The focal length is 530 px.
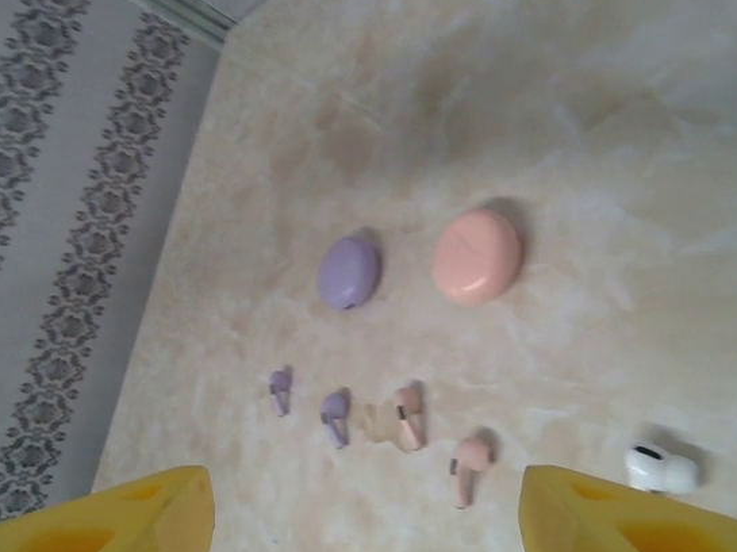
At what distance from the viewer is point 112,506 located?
0.241ft

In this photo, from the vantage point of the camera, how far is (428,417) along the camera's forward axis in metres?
0.28

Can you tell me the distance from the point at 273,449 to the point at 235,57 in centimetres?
53.5

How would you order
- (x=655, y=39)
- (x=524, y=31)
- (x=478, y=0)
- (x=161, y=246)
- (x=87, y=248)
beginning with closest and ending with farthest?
(x=655, y=39) < (x=524, y=31) < (x=478, y=0) < (x=87, y=248) < (x=161, y=246)

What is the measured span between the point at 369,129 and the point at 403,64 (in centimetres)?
5.2

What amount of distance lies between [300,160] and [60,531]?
1.401 ft

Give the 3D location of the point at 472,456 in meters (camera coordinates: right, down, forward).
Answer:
(0.047, 0.082, 0.239)

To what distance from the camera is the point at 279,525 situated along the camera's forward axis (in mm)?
349

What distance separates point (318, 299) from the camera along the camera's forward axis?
390mm

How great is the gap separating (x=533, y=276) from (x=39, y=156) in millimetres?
686

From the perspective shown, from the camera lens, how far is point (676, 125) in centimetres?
22.0

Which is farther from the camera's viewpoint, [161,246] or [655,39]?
[161,246]

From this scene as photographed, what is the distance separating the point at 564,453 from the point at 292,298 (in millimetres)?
252

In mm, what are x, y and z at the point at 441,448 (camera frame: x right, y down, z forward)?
(37, 87, 265)

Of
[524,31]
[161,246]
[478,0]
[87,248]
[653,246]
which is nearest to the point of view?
[653,246]

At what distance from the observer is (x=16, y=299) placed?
678mm

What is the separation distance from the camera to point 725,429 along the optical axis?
177mm

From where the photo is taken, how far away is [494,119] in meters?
0.30

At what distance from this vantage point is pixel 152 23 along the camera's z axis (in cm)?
76.6

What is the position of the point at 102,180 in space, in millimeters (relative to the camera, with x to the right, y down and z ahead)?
(-370, -132, 736)

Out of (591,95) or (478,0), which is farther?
(478,0)

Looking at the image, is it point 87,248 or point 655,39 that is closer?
point 655,39

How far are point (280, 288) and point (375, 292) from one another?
0.12m
